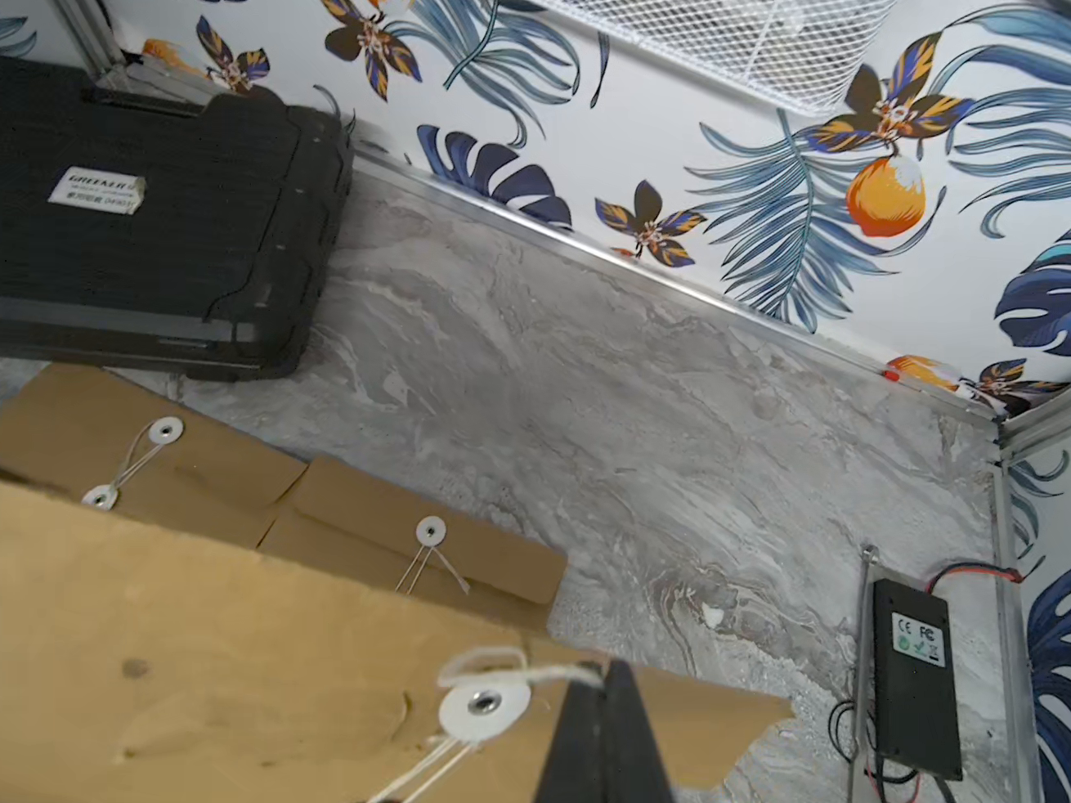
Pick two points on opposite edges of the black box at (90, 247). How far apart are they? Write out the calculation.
Real size ≈ 25.6 cm
Edges: (81, 361), (104, 91)
Size in pixels = √((104 - 81)² + (361 - 91)²) = 271 px
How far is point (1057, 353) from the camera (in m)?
0.61
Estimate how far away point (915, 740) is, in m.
0.46
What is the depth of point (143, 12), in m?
0.65
